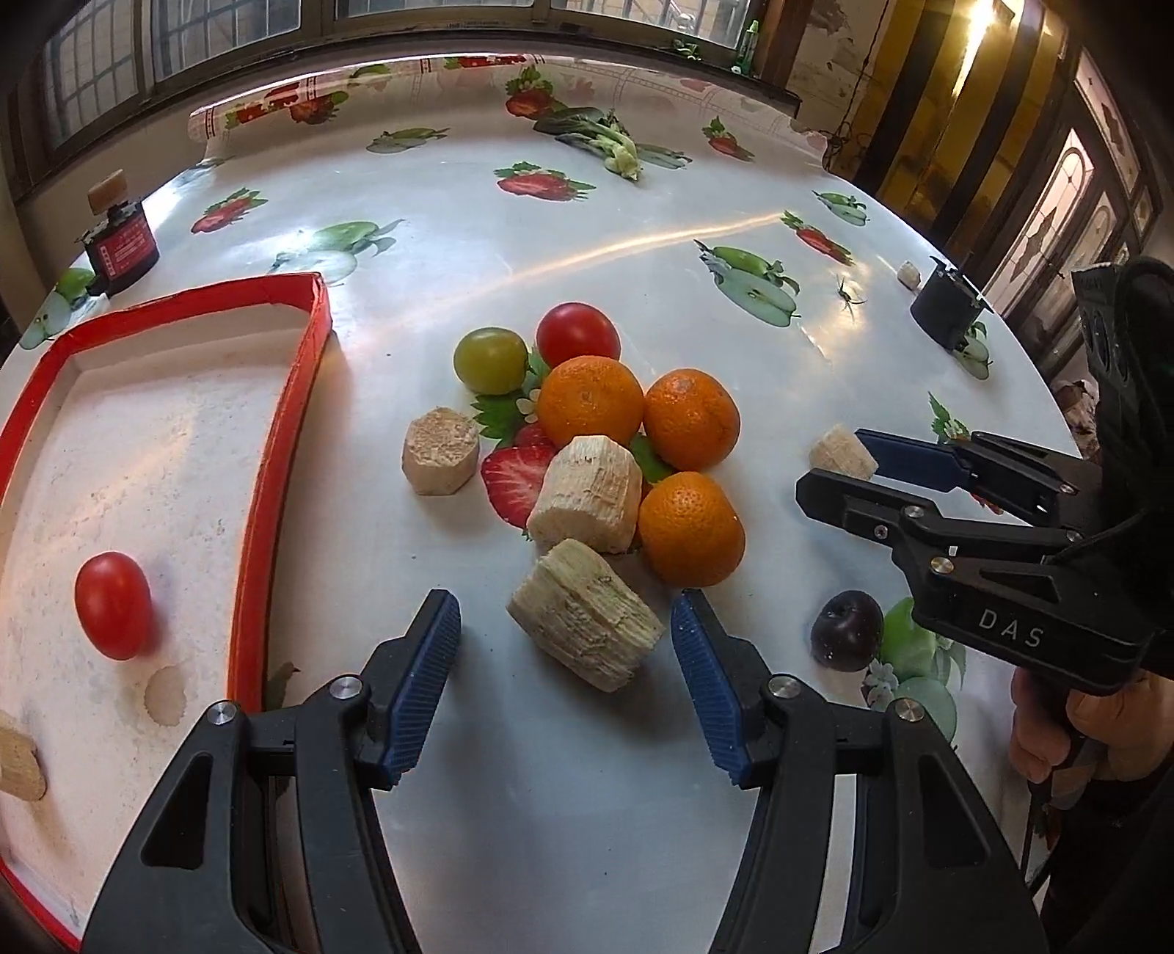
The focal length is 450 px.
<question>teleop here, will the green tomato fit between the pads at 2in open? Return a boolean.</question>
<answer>true</answer>
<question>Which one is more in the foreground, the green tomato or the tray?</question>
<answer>the tray</answer>
